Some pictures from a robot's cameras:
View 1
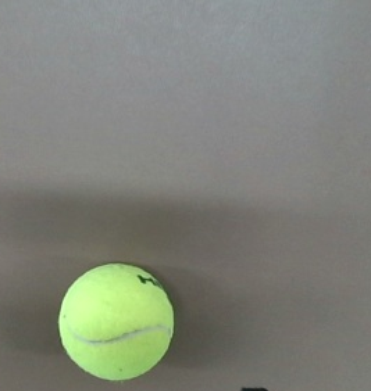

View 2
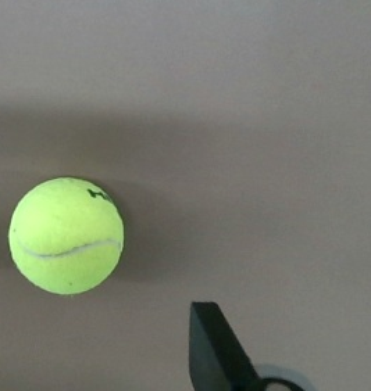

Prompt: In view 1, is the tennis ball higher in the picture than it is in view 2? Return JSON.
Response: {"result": "no"}

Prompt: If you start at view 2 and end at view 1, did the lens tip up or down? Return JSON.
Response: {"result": "up"}

